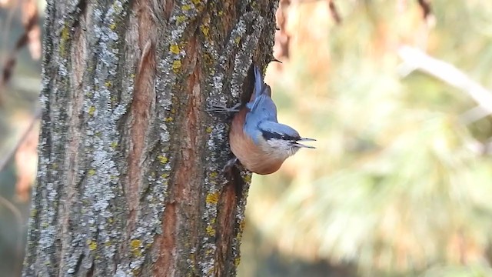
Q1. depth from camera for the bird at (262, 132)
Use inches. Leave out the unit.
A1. 26.5

